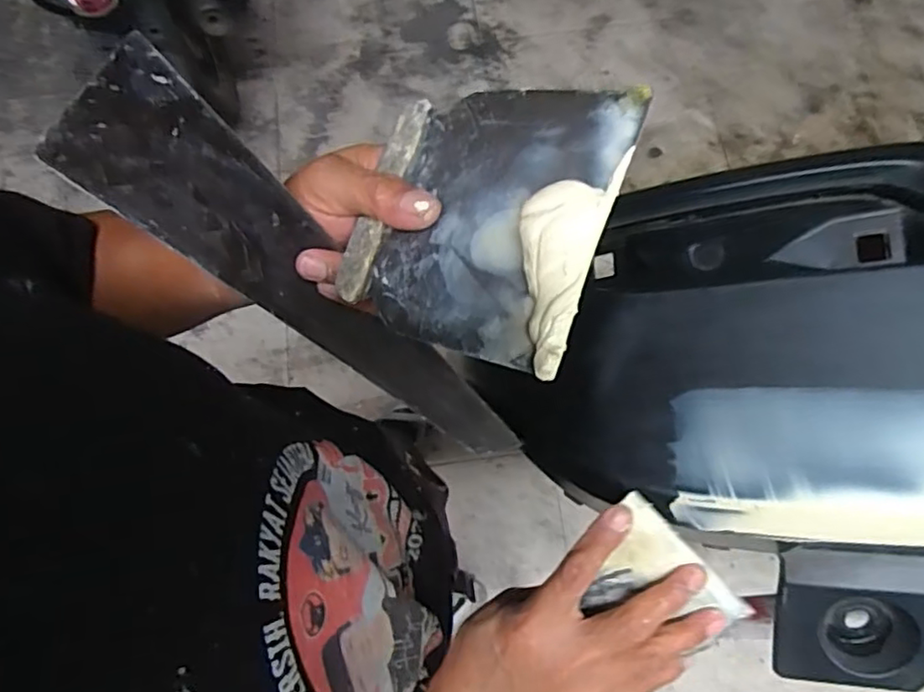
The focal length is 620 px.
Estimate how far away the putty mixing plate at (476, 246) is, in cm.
25.3
